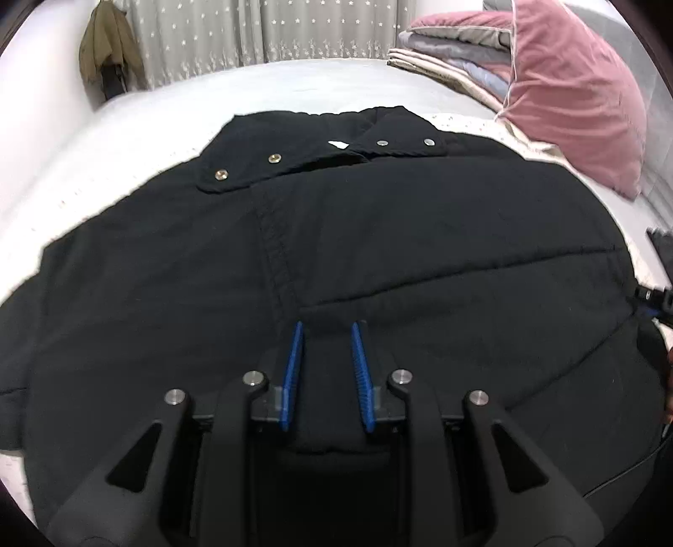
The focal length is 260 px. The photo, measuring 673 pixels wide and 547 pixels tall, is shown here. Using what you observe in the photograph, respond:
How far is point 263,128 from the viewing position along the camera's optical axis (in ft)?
0.868

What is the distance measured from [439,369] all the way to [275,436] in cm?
7.7

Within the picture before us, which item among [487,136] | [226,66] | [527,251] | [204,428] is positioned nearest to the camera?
[204,428]

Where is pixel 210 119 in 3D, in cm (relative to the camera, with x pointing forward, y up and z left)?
(38.8, 27.5, 21.3)

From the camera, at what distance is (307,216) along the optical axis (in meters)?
0.160

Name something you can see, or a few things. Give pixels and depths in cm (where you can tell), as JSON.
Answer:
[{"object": "starred curtain", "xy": [261, 30]}, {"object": "large black padded jacket", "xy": [378, 235], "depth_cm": 14.8}, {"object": "olive coat", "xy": [107, 50]}, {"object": "pink pillow", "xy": [567, 97]}]

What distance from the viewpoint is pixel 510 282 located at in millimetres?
126

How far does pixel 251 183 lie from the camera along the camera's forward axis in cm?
20.2

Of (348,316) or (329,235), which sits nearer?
(348,316)

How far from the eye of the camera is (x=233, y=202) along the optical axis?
0.191 meters

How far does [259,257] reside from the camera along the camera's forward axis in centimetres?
15.3

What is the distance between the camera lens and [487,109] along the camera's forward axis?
46.5 centimetres

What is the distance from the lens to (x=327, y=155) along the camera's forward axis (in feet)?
0.701

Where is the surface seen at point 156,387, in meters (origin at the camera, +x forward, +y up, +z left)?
(0.106, -0.065, 0.091)

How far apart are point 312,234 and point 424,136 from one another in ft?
0.622

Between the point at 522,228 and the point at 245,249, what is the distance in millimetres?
197

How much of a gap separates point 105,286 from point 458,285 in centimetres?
24.6

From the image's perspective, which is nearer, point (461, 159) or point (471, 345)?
point (471, 345)
